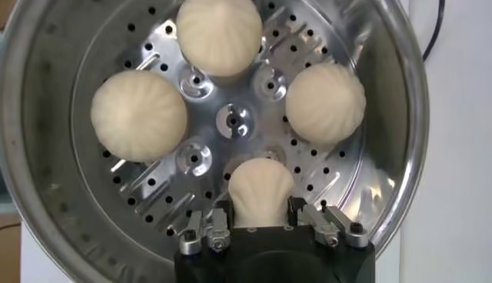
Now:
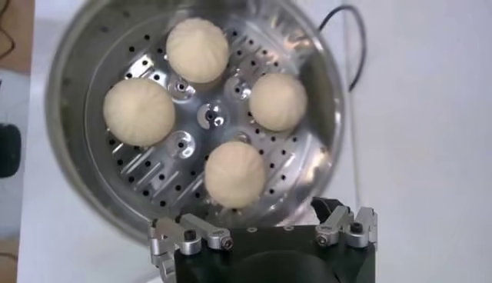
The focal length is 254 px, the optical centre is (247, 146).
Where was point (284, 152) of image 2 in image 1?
[326, 171]
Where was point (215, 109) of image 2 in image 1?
[240, 112]
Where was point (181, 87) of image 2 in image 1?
[196, 81]
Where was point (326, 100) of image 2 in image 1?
[398, 108]
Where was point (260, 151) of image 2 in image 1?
[296, 170]
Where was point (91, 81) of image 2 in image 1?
[77, 74]
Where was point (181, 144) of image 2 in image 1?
[194, 158]
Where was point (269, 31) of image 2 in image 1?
[317, 2]
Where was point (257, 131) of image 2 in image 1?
[293, 143]
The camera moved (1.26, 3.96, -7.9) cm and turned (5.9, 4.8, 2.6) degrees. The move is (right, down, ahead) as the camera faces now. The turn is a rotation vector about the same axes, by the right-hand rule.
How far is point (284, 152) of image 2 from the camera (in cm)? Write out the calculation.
Match in image 1: (326, 171)
Lens distortion: small
Corrected for the turn = (326, 171) rotated by (-5.9, -4.8, -2.6) degrees = (306, 194)
Parallax in y = 194 − 152 = 42 px
Pixels from centre = 194 − 146 = 48 px
Depth = (focal length × move down − pixels from centre × move ahead) / parallax = (254 × 3.96 − 48 × (-7.9)) / 42 = (1005.84 − (-379.2)) / 42 = 1385.04 / 42 = 33.0 cm
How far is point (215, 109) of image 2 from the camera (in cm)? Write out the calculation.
Match in image 1: (240, 112)
Lens distortion: small
Corrected for the turn = (240, 112) rotated by (-5.9, -4.8, -2.6) degrees = (218, 139)
Parallax in y = 139 − 109 = 30 px
Pixels from centre = 139 − 146 = -7 px
Depth = (focal length × move down − pixels from centre × move ahead) / parallax = (254 × 3.96 − (-7) × (-7.9)) / 30 = (1005.84 − 55.3) / 30 = 950.54 / 30 = 31.7 cm
